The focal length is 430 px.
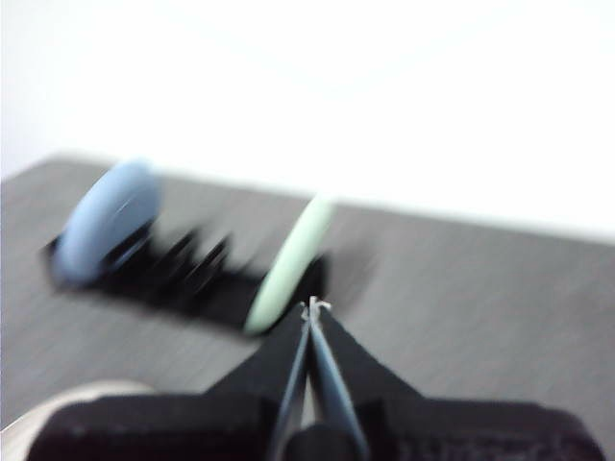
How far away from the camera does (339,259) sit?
719 mm

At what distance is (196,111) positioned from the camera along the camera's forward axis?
890 millimetres

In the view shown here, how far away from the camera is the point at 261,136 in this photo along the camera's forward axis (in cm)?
87.5

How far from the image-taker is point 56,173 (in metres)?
0.98

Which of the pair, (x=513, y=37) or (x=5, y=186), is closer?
(x=513, y=37)

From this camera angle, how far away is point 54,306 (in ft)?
2.07

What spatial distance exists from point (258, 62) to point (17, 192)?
57.5 cm

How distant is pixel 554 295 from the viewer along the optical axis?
2.109 feet

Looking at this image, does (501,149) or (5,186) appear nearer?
(501,149)

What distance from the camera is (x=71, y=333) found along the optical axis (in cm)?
59.0

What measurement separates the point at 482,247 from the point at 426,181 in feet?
0.53

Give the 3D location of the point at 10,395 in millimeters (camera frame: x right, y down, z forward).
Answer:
(-359, 196, 508)

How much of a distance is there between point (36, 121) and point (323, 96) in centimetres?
72.6

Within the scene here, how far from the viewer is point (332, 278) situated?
682mm

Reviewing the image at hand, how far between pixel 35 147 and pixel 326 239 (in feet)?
2.72

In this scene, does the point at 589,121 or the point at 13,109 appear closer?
the point at 589,121

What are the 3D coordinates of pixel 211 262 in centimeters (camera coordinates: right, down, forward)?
(-14.6, 4.7, 61.2)

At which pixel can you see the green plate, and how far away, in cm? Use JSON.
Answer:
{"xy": [289, 264], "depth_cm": 46.8}
